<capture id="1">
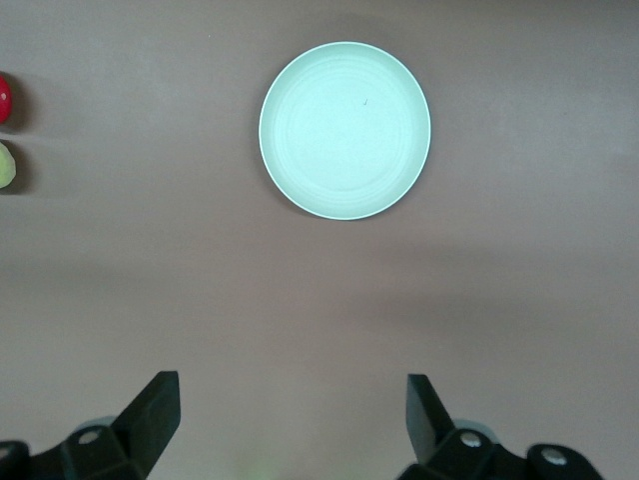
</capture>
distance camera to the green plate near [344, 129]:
52.3 centimeters
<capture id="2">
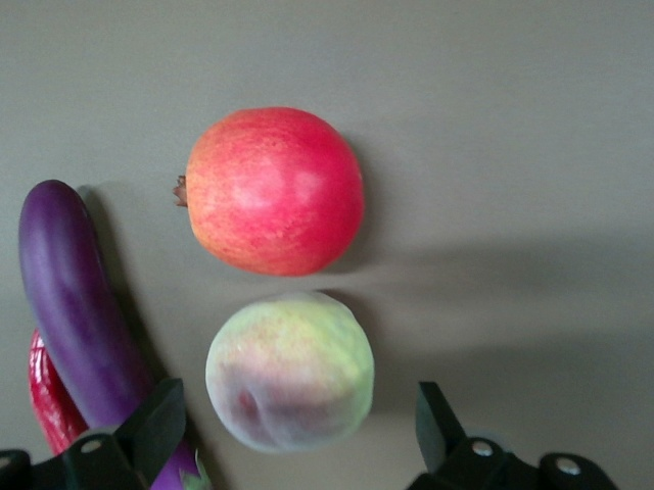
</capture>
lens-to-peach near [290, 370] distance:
15.5 centimeters
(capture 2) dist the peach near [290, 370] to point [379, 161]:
11.6 centimeters
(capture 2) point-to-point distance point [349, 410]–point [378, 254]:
8.3 centimeters
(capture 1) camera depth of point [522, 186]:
55.2 centimeters
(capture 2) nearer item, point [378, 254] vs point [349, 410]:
point [349, 410]
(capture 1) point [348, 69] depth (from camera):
50.4 centimeters
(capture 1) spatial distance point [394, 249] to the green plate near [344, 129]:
18.5 centimeters
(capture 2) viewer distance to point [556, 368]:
20.2 centimeters
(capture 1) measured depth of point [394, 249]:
56.8 centimeters
